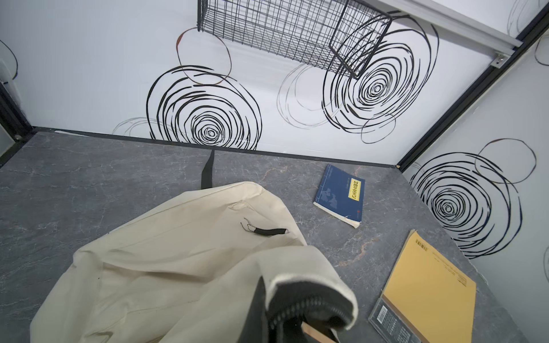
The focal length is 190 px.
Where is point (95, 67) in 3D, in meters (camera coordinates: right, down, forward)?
(-0.397, -0.224, 0.429)

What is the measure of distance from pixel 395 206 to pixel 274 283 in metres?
0.668

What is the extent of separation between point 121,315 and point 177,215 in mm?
146

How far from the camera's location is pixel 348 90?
561 mm

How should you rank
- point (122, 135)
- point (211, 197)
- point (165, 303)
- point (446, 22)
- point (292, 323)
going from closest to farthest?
point (292, 323)
point (165, 303)
point (211, 197)
point (446, 22)
point (122, 135)

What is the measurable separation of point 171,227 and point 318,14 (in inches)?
19.45

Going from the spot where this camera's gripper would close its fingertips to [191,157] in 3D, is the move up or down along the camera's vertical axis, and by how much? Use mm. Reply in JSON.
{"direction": "up", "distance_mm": 91}

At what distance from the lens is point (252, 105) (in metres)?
0.548

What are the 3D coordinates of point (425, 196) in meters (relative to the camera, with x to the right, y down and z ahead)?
(0.580, 0.081, 0.729)

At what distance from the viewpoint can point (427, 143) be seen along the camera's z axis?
71.5cm

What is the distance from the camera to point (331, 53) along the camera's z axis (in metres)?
0.467

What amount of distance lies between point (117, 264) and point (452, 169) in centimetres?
92.7

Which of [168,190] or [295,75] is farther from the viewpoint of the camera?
[295,75]

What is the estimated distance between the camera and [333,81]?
0.536m

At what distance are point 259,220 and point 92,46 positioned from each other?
49.2 centimetres

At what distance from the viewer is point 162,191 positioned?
433mm

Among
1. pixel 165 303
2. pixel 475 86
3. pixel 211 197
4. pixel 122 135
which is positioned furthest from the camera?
pixel 475 86

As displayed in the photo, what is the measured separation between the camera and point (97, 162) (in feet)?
1.436

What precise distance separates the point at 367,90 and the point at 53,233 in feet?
2.525

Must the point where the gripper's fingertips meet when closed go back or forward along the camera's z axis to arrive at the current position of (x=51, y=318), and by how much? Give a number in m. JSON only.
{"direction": "forward", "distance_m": 0.133}

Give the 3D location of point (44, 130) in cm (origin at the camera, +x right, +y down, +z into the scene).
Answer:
(-55.6, -9.9, 46.7)

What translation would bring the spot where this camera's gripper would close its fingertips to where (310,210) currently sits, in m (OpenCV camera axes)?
(0.100, 0.043, 0.418)

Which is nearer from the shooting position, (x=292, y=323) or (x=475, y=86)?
(x=292, y=323)

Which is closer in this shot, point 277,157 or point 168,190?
point 168,190

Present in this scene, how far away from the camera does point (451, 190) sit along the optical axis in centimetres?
64.9

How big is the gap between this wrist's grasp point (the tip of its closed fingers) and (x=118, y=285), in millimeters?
302

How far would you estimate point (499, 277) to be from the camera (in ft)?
1.735
